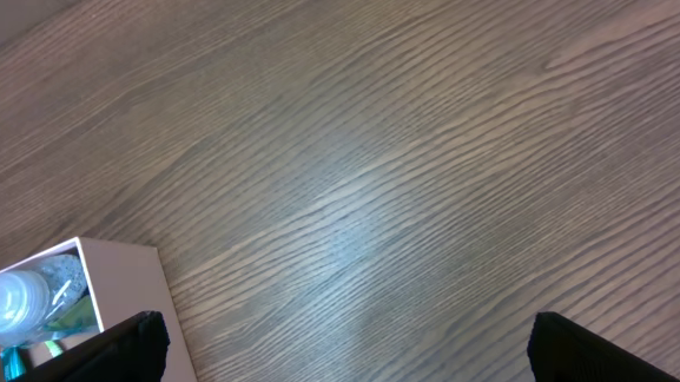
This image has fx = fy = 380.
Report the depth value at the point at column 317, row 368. 0.346 m
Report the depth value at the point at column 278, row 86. 0.416 m
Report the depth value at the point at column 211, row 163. 0.405 m
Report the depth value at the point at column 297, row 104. 0.409 m
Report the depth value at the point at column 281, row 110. 0.410 m
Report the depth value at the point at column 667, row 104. 0.366 m
